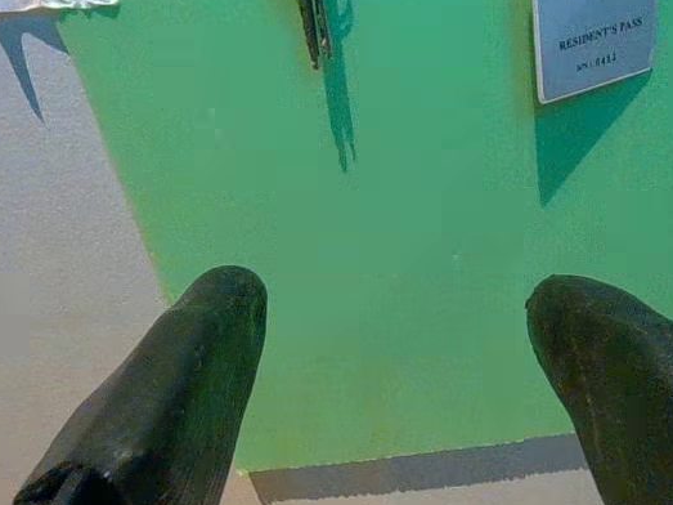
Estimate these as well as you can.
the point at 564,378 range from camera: 87 millimetres
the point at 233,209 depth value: 203 millimetres
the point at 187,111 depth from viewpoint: 188 millimetres
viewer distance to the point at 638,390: 67 millimetres
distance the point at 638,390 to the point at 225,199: 162 millimetres
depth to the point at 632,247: 208 millimetres
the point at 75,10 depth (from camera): 180 millimetres
